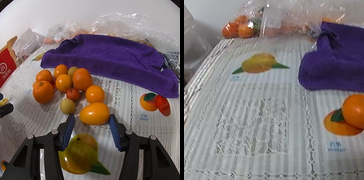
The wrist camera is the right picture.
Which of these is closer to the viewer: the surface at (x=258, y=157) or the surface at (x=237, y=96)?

The surface at (x=258, y=157)

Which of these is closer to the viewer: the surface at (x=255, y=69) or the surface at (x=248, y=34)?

The surface at (x=255, y=69)

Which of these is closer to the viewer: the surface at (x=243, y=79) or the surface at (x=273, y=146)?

The surface at (x=273, y=146)

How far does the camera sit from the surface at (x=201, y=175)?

13.4 cm

